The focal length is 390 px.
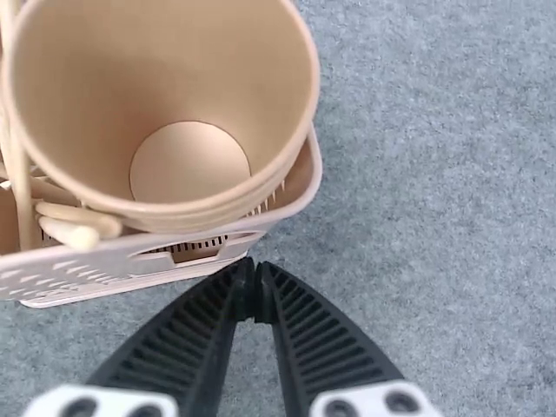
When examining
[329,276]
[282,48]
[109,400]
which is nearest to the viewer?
[109,400]

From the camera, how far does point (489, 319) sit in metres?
0.298

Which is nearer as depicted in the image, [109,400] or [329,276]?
[109,400]

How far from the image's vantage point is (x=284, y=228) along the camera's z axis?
0.937 feet

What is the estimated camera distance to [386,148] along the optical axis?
0.318 metres

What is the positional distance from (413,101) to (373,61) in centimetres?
4.7

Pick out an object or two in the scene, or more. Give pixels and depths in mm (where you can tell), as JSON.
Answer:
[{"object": "cup", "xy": [165, 105], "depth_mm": 166}, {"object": "basket", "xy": [175, 251]}]

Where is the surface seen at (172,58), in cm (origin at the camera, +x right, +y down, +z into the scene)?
(-3.7, -5.4, 14.3)

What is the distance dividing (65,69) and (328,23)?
0.273 m

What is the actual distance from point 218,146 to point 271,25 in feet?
0.235

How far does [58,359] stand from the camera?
0.239 metres

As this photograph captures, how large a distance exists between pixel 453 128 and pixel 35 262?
0.321 metres

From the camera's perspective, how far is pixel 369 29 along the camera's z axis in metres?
0.344

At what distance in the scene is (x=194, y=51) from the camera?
0.140 meters

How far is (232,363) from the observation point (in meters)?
0.254

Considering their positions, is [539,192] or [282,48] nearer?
[282,48]

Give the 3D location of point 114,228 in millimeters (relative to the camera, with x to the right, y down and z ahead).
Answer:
(-42, 6, 105)

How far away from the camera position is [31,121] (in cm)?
9.8
